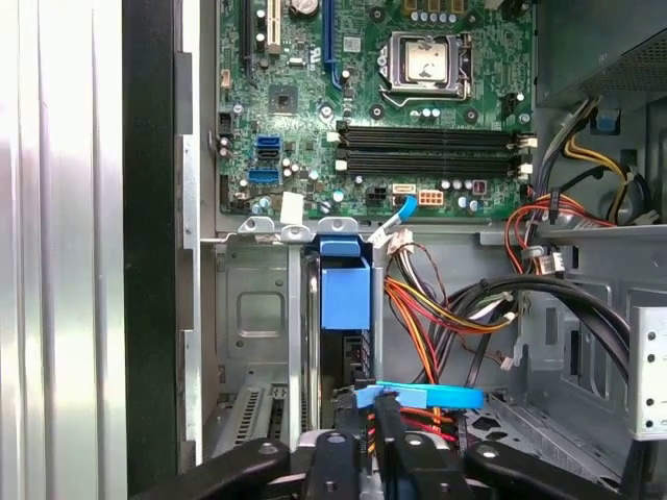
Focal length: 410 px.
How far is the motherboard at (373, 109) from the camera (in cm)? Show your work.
Real size ≈ 24.8 cm
Endpoints: (218, 109), (530, 109)
Size in the image = 530 - 218 = 312 px
Distance from the camera = focal length · real size / size in the image = 410 · 24.8 / 312 = 32.6 cm
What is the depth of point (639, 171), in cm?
34.9
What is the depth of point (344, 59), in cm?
31.9
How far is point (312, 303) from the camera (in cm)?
18.4
